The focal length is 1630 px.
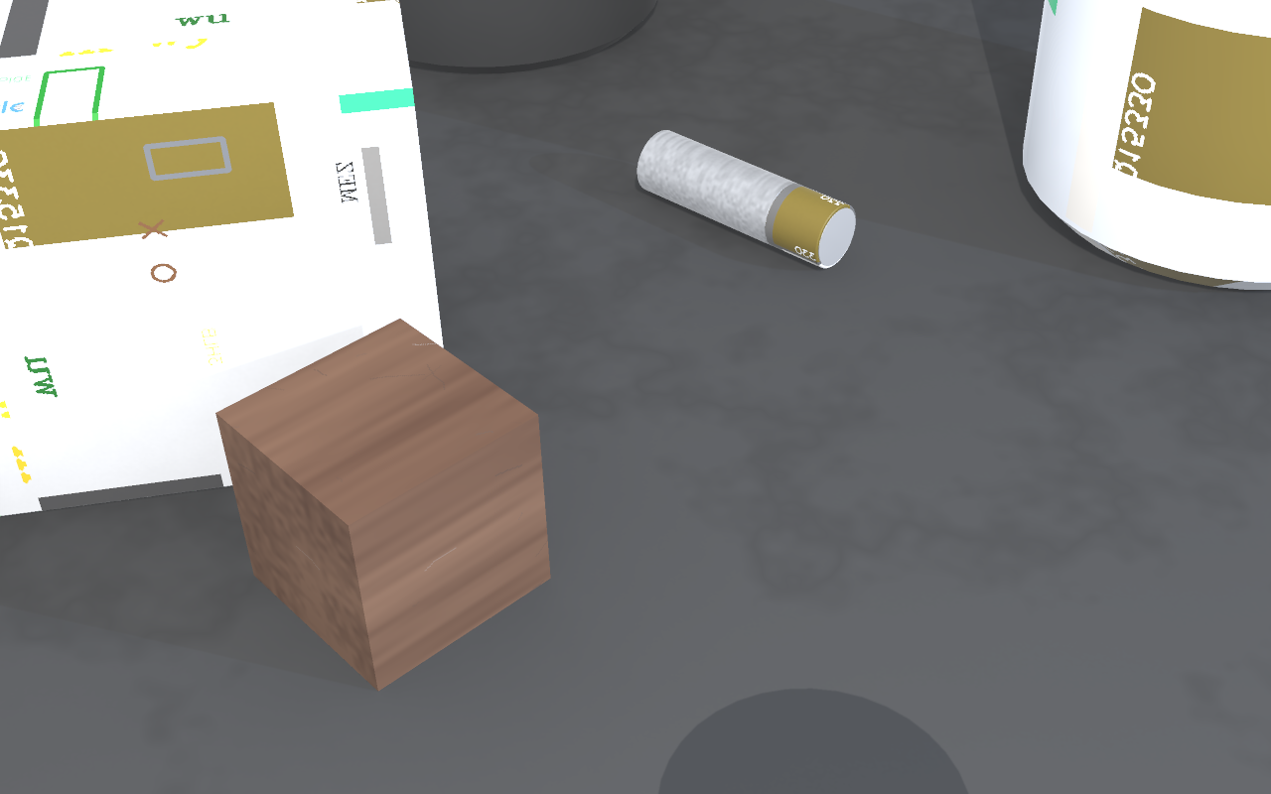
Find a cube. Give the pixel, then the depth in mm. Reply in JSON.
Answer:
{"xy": [389, 497], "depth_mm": 238}

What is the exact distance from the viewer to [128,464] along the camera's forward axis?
28.6cm

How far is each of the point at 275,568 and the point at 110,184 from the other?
0.067 meters

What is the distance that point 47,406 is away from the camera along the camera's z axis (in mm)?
275

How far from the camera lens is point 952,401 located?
309mm

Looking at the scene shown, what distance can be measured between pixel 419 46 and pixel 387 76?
0.164 meters

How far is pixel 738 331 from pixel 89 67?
0.439 ft

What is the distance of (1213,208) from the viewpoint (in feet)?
1.048

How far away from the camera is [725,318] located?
331mm

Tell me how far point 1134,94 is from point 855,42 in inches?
4.77

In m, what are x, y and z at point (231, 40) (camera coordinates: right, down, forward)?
(-0.065, -0.058, 0.263)

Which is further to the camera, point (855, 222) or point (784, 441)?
point (855, 222)

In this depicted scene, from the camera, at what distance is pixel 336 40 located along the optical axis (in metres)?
0.263

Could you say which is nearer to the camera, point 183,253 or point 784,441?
point 183,253

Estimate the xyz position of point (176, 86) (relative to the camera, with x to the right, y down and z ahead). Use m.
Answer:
(-0.071, -0.048, 0.251)

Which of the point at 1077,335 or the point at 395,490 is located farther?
the point at 1077,335

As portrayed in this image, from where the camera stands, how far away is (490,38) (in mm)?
406

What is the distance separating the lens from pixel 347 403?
0.837 feet
